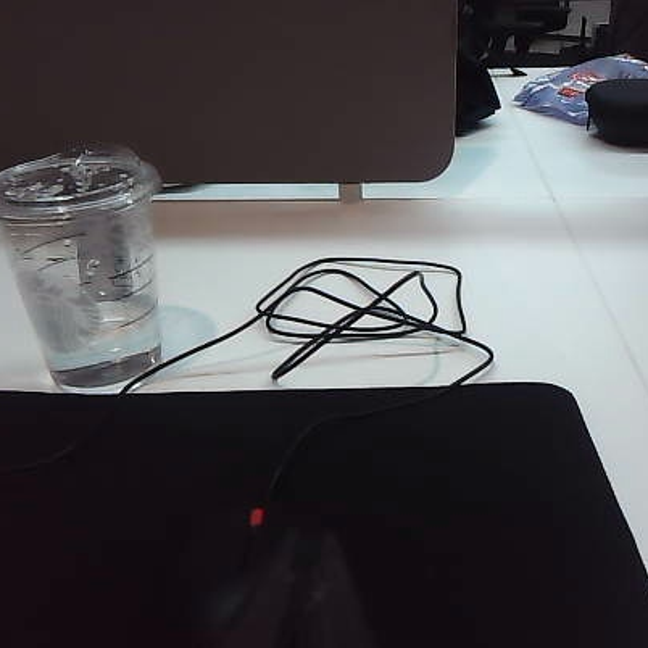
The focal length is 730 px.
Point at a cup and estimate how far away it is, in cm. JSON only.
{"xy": [70, 213], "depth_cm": 37.4}
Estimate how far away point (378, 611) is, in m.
0.284
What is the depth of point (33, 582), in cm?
29.7
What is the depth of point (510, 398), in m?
0.416
